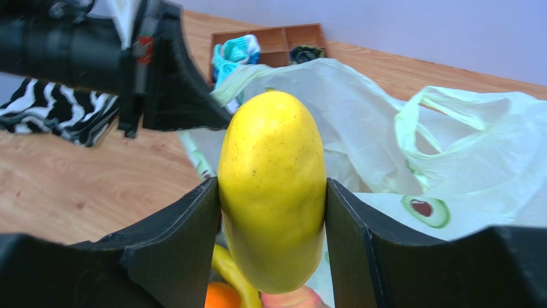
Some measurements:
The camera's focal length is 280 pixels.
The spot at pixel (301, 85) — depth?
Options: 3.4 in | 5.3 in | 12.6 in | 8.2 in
12.6 in

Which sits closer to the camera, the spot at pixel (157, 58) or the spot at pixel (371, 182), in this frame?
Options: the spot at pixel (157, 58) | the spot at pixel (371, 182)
the spot at pixel (157, 58)

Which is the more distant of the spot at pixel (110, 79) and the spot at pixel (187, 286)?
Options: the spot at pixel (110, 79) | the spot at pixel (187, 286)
the spot at pixel (110, 79)

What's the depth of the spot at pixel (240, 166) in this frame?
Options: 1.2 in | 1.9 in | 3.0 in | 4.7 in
4.7 in

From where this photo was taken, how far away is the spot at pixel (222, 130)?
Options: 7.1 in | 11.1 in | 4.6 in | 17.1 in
11.1 in

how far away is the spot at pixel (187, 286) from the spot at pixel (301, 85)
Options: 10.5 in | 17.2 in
10.5 in

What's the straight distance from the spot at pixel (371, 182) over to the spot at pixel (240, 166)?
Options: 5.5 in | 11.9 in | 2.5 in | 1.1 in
11.9 in

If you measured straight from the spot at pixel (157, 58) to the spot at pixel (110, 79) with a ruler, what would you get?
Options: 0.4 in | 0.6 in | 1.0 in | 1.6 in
1.6 in

